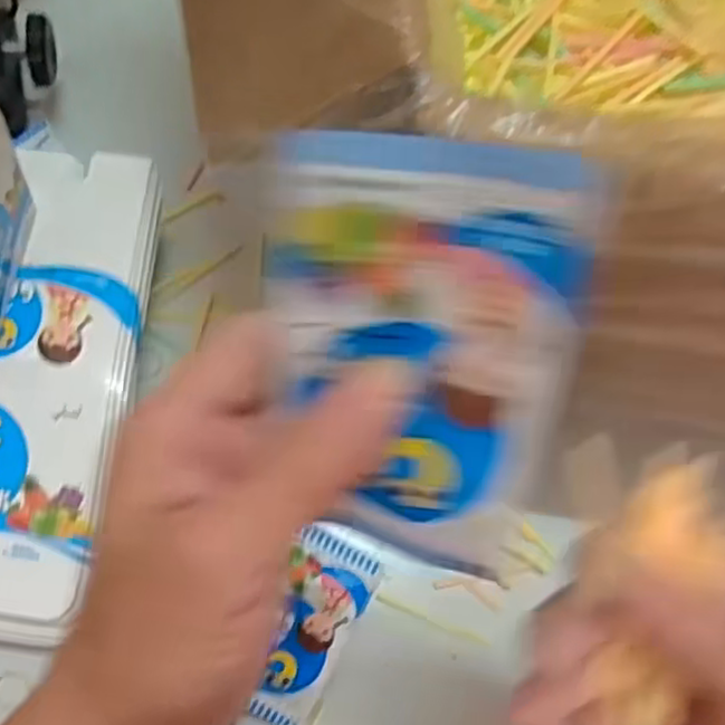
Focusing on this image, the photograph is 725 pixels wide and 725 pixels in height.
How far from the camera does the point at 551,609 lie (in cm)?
24.3

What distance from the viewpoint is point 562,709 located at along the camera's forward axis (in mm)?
241

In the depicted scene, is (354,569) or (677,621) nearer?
(677,621)

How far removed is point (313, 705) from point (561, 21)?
353 millimetres

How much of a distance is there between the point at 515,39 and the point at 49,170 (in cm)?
24.0

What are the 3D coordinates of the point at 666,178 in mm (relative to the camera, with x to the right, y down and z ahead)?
(89, -53, 272)

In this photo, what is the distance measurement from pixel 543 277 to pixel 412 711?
0.318m

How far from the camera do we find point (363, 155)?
176 millimetres

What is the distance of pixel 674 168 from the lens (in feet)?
0.890

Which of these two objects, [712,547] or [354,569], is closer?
[712,547]

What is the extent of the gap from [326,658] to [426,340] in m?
0.260

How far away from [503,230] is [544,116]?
0.357 ft

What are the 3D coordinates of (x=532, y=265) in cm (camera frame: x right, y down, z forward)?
(3.2, -1.8, 16.9)

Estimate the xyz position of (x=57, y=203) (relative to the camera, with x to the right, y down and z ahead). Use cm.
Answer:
(-16.9, -8.7, 41.1)

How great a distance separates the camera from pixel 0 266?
1.179 ft

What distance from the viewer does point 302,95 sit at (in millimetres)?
292

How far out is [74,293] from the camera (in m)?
0.388

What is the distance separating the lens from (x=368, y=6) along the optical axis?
0.263 metres

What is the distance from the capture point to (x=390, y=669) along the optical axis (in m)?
0.412

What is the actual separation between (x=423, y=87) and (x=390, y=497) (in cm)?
13.5
